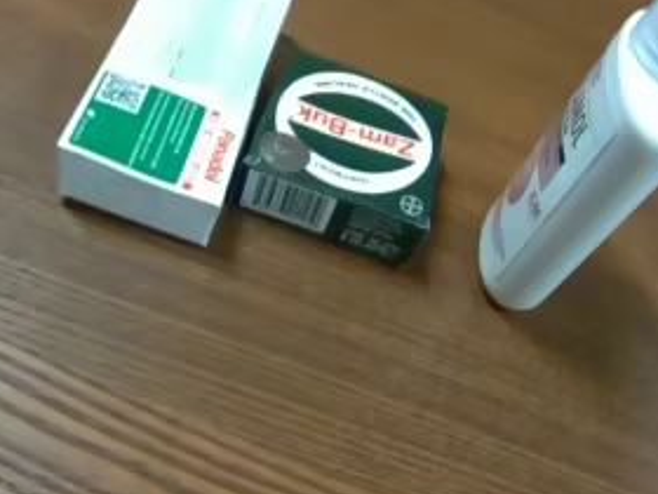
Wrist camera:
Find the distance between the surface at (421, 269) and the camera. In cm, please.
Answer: 27.3 cm
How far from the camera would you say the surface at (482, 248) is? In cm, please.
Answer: 27.4 cm
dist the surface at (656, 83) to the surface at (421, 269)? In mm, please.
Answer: 102 mm
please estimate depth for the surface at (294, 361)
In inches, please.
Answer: 9.3 in
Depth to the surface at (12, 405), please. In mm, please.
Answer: 204 mm
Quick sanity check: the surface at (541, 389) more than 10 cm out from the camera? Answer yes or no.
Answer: Yes
